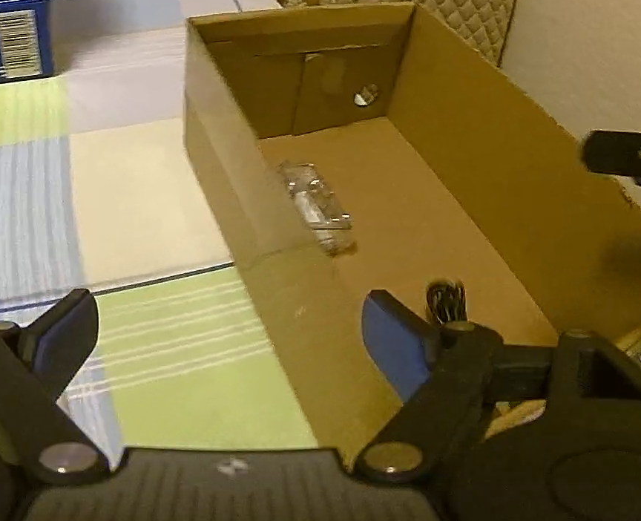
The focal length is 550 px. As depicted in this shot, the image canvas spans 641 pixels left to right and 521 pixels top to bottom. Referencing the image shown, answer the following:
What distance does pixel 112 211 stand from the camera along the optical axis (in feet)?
1.34

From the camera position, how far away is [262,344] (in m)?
0.37

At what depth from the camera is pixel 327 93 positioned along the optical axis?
0.48m

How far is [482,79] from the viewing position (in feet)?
1.36

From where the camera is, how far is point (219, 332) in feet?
1.20

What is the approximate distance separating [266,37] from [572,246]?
28.4cm

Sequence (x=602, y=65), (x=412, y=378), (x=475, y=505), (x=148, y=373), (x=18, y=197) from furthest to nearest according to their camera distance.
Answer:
(x=602, y=65), (x=18, y=197), (x=148, y=373), (x=412, y=378), (x=475, y=505)

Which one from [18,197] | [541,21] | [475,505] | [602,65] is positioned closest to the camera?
[475,505]

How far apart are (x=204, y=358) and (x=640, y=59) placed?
2.471 ft

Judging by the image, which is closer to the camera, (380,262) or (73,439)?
(73,439)

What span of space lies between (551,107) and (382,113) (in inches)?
20.08

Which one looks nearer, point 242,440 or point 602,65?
point 242,440

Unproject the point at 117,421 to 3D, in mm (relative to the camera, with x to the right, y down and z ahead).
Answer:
(-118, 101, 310)

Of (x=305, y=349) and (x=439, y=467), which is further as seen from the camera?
(x=305, y=349)

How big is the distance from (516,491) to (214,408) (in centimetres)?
29.3

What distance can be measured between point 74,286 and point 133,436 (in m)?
0.12

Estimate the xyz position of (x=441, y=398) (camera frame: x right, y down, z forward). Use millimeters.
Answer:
(19, 21, 82)

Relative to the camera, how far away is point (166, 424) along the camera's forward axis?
317 mm

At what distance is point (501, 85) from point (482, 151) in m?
0.06

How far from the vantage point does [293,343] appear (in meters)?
0.32

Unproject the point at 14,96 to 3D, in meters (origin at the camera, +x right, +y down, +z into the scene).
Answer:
(-0.298, -0.154, 0.465)

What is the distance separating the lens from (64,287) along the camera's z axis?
358 millimetres

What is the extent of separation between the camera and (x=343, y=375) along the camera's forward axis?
0.27 m
